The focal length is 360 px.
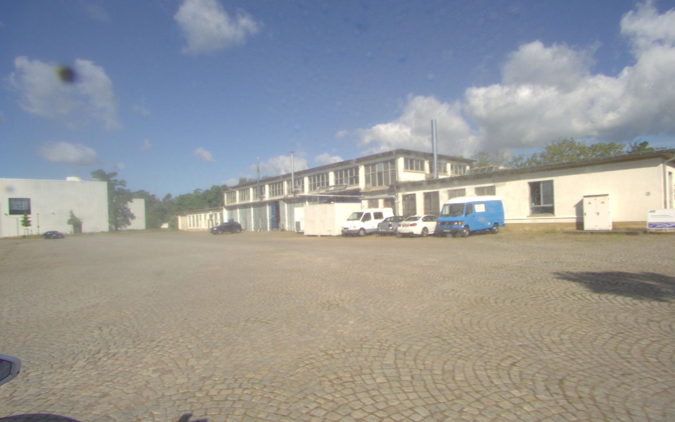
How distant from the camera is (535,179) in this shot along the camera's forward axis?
24263mm

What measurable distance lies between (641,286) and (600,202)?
1680 cm

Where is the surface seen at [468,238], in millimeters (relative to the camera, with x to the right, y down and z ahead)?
(7485, 1512, 20484)

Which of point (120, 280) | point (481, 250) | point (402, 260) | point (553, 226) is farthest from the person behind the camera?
point (553, 226)

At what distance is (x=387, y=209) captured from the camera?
29.7m

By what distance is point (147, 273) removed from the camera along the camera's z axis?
35.2ft

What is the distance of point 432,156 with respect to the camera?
3641 cm

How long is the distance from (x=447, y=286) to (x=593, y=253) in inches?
316

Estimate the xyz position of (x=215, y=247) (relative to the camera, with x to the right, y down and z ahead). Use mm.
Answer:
(-7073, 2043, 20853)

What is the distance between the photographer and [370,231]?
28261 millimetres

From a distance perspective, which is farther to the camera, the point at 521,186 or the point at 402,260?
the point at 521,186

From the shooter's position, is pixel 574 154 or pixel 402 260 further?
pixel 574 154

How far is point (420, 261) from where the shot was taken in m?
11.3

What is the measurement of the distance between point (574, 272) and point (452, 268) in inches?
117

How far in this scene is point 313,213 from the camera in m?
31.8

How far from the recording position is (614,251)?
1275 centimetres

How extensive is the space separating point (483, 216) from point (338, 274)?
16292mm

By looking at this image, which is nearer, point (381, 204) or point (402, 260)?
point (402, 260)

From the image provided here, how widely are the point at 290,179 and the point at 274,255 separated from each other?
34268 millimetres

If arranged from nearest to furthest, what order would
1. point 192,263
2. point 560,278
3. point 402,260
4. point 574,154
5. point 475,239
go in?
1. point 560,278
2. point 402,260
3. point 192,263
4. point 475,239
5. point 574,154

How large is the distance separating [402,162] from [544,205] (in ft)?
43.1

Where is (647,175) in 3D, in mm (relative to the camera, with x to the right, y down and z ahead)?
(17114, -1864, 19835)

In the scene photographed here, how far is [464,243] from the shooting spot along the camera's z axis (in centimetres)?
1717
